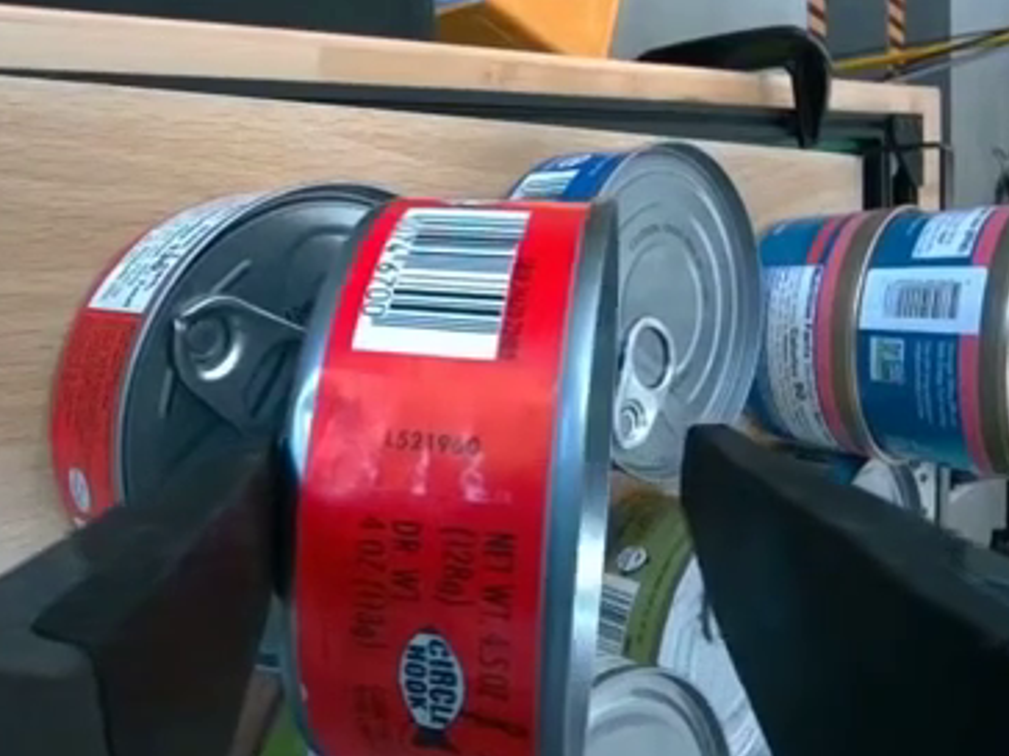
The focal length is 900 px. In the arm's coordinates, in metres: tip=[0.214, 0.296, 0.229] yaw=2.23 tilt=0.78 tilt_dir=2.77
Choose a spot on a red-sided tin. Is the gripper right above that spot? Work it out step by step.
Red-sided tin: pixel (439, 491)
Where the gripper would land: (487, 460)
Error right in the picture ≈ -0.015 m
Error up in the picture ≈ -0.001 m
Picture right, in the arm's axes = (cos(yaw), sin(yaw)) = (cos(2.23), sin(2.23)) = (-0.612, 0.790)
Picture up, in the arm's axes = (-sin(yaw), cos(yaw)) = (-0.790, -0.612)
Move = error right · picture right + error up · picture up = -0.015 · (-0.612, 0.790) + (-0.001) · (-0.790, -0.612) = (0.010, -0.011) m
Goal = tip + move = (0.214, 0.296) + (0.010, -0.011) = (0.224, 0.285) m
Length of the move = √(0.010² + (-0.011)²) = 0.015 m
Lined up (within 0.02 m)? 0.015 < 0.02, so yes
